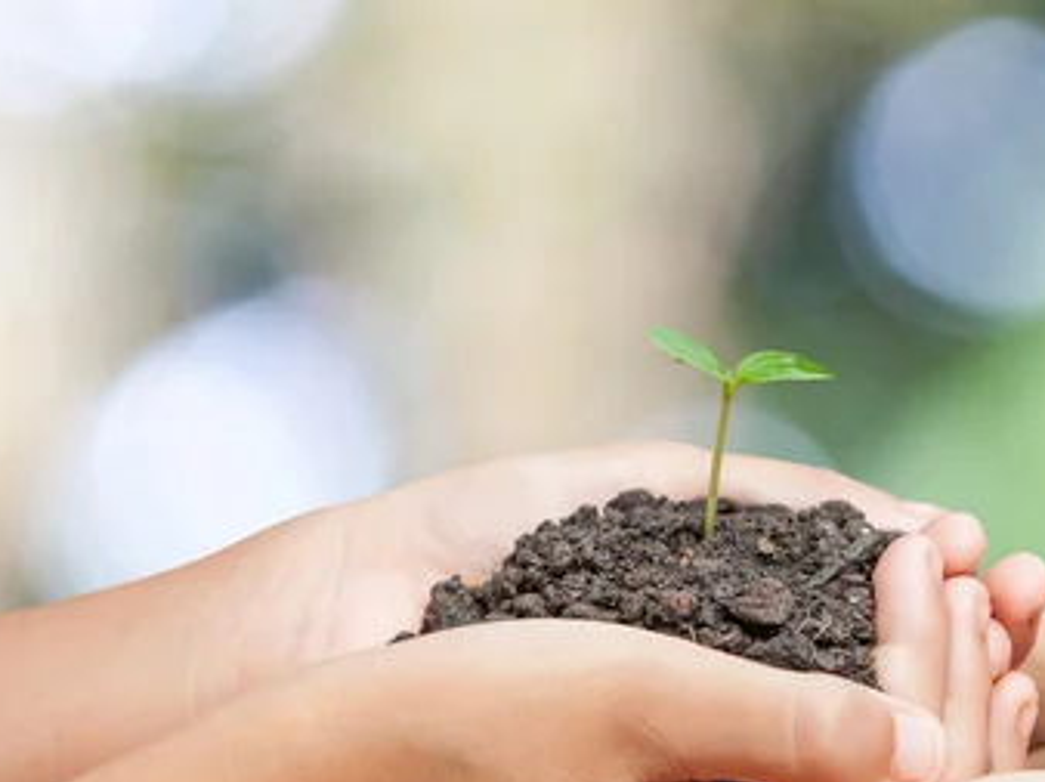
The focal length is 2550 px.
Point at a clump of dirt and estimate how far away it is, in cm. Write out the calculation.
Position in the image: (694, 582)
Endpoints: (434, 588), (867, 588)
Size in the image = 867 − 434 = 433 px
True size ≈ 8.3 cm
Depth = focal length × true size ÷ size in the image = 2550 × 8.3 ÷ 433 = 48.9 cm
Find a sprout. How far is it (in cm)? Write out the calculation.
Position in the image: (731, 384)
Endpoints: (706, 539), (749, 353)
Size in the image = √((749 − 706)² + (539 − 353)²) = 191 px
True size ≈ 3.7 cm
Depth = focal length × true size ÷ size in the image = 2550 × 3.7 ÷ 191 = 49.4 cm
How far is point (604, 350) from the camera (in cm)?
72.4
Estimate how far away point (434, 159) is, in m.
0.709
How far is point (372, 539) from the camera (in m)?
0.548
